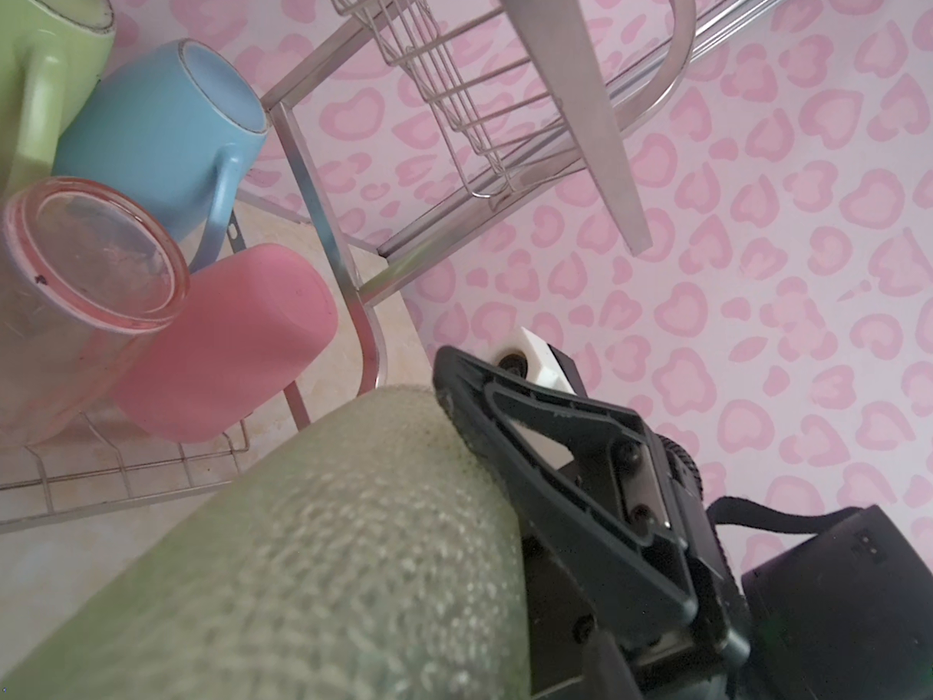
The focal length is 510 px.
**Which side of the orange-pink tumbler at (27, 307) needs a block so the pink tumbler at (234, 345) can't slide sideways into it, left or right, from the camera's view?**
Right

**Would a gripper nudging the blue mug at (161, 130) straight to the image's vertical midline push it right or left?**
Right

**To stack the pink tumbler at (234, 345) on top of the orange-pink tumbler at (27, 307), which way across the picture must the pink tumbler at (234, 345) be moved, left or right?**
Left

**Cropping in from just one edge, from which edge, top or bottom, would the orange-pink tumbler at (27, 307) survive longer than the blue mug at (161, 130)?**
Top

